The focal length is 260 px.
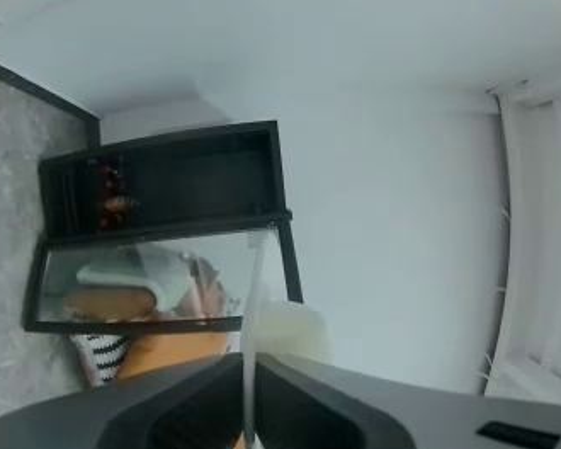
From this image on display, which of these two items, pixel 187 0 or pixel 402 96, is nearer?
pixel 187 0

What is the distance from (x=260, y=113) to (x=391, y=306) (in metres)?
1.311

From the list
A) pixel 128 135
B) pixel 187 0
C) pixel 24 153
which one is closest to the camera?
pixel 187 0

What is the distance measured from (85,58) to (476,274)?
7.763 ft

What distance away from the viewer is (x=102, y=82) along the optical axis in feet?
2.736

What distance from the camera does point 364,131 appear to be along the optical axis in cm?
134.2

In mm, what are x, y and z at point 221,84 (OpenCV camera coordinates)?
(-267, -669, 1108)

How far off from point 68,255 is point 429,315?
1942 millimetres

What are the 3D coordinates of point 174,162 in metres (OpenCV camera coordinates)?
(-0.493, -0.294, 1.118)

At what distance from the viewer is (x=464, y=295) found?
4.991ft

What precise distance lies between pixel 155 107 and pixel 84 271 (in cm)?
87.5

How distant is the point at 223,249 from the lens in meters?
0.853

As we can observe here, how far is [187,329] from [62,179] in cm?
81.1

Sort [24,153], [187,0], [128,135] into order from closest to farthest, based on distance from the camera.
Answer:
[187,0] < [24,153] < [128,135]

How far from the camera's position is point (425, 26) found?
767 millimetres

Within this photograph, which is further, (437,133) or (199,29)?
(437,133)

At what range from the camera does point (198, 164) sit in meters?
1.135

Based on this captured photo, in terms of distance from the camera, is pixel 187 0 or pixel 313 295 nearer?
pixel 187 0

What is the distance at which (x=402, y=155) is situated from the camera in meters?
1.381

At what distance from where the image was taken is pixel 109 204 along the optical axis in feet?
3.058

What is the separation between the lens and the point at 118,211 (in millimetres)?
947

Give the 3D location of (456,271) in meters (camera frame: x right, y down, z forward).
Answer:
(1.135, 0.293, 1.490)

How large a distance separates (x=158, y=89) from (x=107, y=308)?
0.969 m
